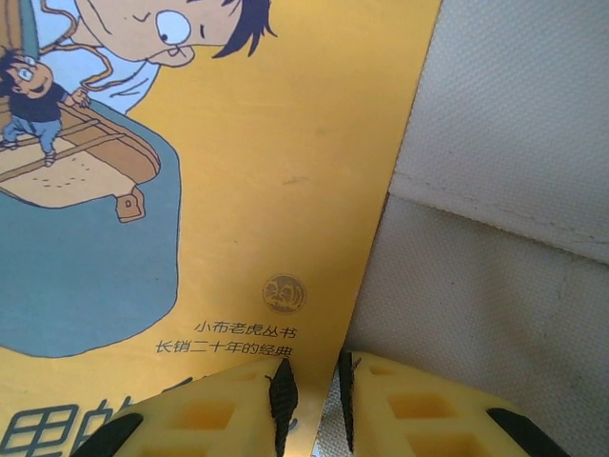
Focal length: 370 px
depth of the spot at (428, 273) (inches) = 3.5
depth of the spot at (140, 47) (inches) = 2.8
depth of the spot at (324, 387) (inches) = 3.6
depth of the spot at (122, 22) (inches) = 2.7
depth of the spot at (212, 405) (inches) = 2.7
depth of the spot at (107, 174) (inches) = 3.0
